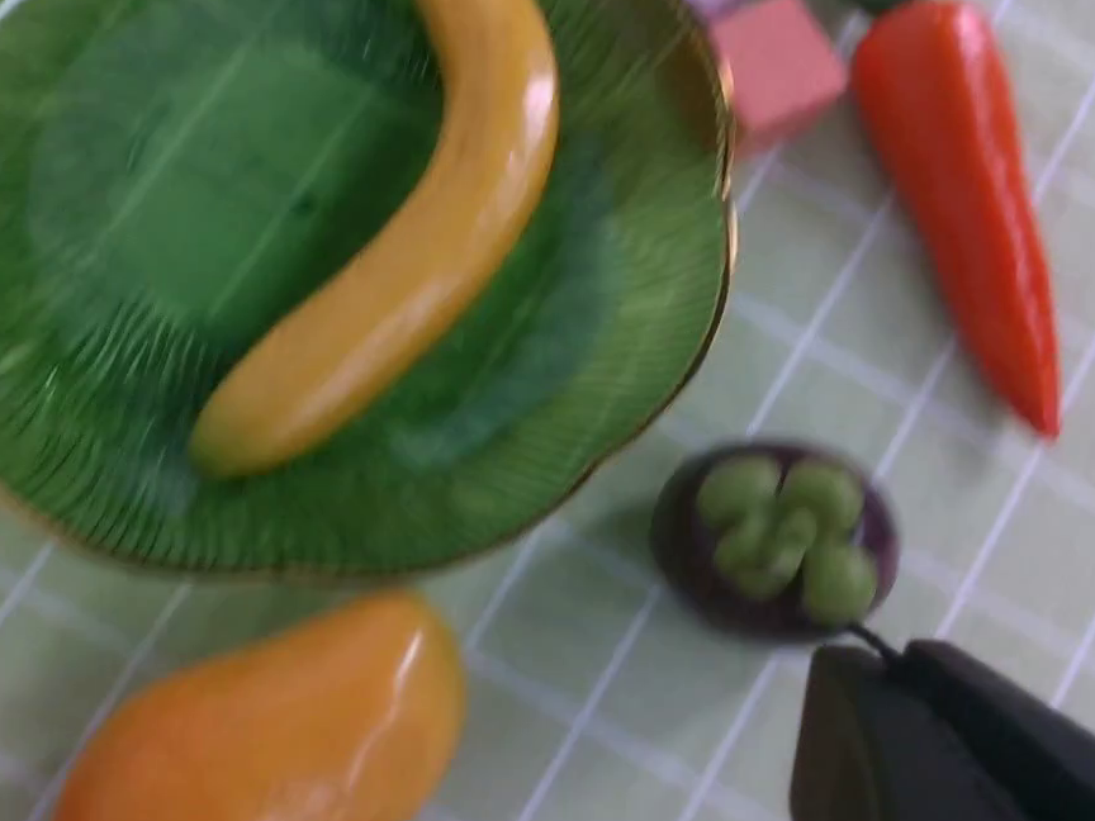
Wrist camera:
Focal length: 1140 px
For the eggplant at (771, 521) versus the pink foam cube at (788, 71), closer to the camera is the eggplant.
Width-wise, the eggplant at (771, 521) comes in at 6.2cm.
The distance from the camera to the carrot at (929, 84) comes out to 33.6cm.
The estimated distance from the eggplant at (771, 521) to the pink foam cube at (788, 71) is 13.7cm.
